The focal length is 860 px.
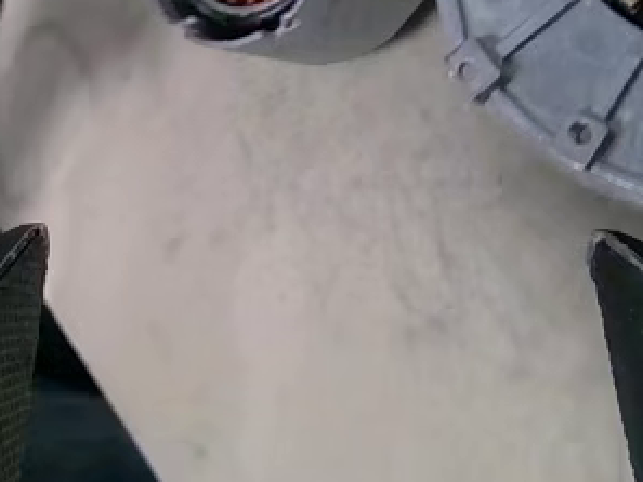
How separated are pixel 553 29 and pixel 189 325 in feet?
0.426

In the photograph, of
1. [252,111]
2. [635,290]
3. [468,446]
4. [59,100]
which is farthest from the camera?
[59,100]

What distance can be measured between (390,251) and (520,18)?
0.210 ft

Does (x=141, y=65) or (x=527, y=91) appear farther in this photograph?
(x=141, y=65)

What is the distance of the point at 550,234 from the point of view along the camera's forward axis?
0.140 metres

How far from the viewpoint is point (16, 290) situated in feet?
0.292

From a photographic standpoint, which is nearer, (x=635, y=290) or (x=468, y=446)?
(x=635, y=290)

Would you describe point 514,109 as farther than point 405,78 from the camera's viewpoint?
No

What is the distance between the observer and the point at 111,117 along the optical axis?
0.253 m

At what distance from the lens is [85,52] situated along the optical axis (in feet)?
0.880

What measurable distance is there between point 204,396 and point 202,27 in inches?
3.56

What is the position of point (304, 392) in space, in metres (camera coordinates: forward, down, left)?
(0.182, 0.031, 0.004)

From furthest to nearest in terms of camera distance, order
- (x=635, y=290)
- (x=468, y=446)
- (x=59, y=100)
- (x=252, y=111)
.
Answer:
(x=59, y=100), (x=252, y=111), (x=468, y=446), (x=635, y=290)

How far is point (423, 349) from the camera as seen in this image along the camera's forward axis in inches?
6.25

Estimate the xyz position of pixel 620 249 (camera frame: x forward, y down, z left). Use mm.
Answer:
(94, 1, -31)

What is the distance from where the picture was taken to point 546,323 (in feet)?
0.459

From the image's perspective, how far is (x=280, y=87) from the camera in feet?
0.634

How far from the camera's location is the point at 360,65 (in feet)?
0.577

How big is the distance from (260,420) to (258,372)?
0.010 metres

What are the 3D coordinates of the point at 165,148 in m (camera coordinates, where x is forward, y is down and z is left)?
(0.229, -0.025, 0.042)

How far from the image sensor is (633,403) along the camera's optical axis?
97 millimetres

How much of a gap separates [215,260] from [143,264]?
0.109 ft

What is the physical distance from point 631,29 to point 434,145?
58mm
